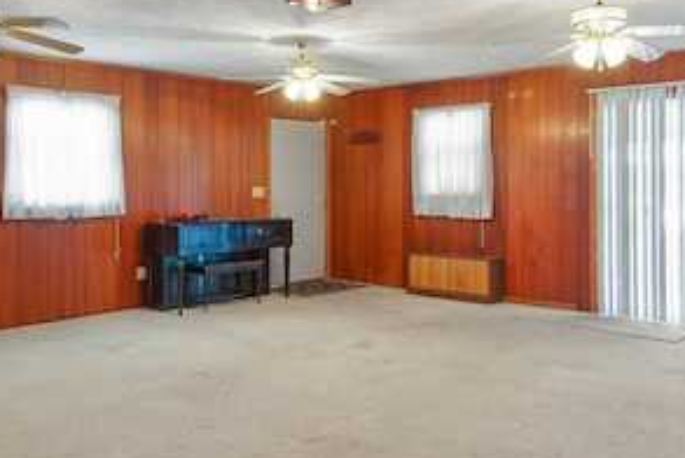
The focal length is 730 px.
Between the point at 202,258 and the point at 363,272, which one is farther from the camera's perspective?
the point at 363,272

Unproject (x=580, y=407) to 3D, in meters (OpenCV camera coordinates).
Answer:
(1.33, 0.99, 4.05)

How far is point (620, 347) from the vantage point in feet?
18.1

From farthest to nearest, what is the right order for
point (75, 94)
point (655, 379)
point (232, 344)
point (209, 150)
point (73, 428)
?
point (209, 150), point (75, 94), point (232, 344), point (655, 379), point (73, 428)

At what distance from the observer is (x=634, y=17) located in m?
5.04

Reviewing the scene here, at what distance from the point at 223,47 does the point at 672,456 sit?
4568mm

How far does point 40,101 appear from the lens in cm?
658

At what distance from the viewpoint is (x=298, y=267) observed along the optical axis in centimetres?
907

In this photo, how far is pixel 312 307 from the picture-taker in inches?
292

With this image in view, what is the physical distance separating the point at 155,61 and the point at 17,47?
122 centimetres

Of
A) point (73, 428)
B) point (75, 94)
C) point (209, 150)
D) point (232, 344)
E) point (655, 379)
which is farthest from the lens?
point (209, 150)

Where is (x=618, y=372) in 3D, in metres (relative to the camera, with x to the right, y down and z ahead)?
(1.83, 0.95, 4.78)

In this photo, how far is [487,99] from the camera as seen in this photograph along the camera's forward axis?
304 inches

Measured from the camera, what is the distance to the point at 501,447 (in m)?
3.46

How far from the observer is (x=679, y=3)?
15.0ft

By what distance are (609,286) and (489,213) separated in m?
1.49

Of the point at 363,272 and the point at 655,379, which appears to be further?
the point at 363,272

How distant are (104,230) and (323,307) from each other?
2294mm

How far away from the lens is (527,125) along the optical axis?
7.38m

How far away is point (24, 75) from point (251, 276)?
3.08 m

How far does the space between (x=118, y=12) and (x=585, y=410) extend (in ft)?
12.7

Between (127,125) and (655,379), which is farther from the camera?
(127,125)

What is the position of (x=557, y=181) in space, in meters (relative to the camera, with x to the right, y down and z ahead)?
(2.15, -0.48, 7.15)
